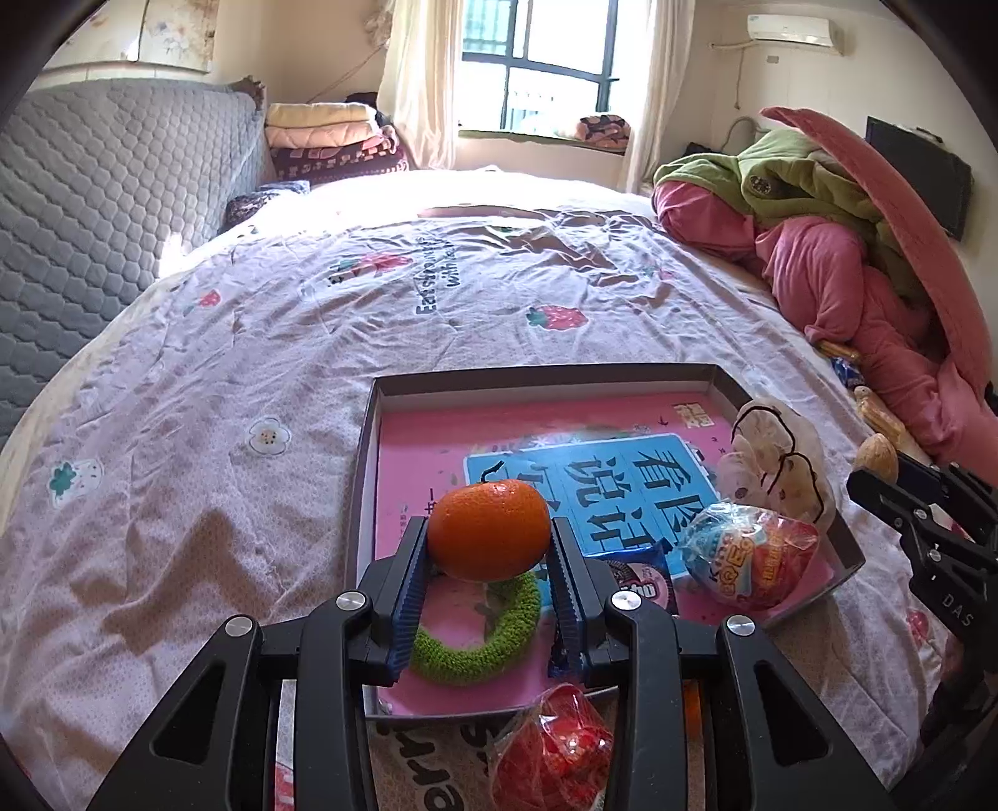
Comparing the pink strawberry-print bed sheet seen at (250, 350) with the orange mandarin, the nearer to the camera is the orange mandarin.
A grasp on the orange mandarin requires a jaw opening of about 3.5 cm.
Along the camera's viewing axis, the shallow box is 30.1 cm out.
